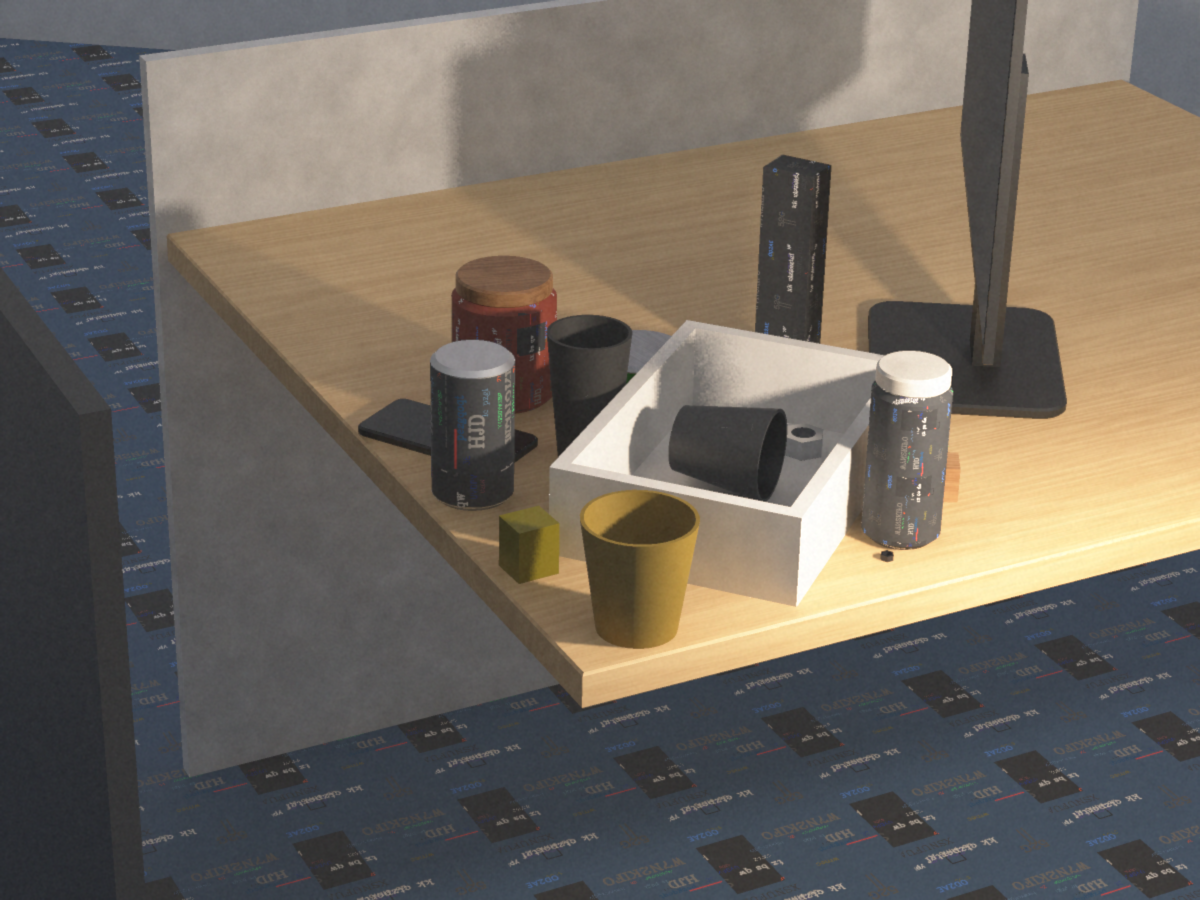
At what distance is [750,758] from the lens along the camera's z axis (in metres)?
2.914

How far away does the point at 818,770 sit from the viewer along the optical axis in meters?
2.895

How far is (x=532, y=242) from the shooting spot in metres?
2.577

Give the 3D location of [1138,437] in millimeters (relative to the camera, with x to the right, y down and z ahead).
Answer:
(455, -11, 2217)

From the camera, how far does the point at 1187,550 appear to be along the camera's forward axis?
209.7cm

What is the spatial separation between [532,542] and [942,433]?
0.322 metres

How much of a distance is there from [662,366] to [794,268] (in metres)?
0.172

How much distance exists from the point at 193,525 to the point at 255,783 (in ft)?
1.025

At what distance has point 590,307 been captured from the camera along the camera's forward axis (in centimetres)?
243.8

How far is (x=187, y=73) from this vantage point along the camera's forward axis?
2.518 metres

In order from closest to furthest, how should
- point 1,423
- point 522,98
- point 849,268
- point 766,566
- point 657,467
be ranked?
1. point 1,423
2. point 766,566
3. point 657,467
4. point 849,268
5. point 522,98

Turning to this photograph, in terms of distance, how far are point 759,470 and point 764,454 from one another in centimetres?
1.4

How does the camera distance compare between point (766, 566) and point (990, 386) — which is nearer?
point (766, 566)

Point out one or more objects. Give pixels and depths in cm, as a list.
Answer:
- jar [509, 317]: 218.6 cm
- cup [730, 447]: 205.7 cm

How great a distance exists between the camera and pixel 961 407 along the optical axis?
2.244 m

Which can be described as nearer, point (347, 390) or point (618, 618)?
point (618, 618)

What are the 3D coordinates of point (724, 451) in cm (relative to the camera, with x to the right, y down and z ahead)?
(9.8, 0.1, 205.9)

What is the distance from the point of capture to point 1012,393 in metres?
2.266
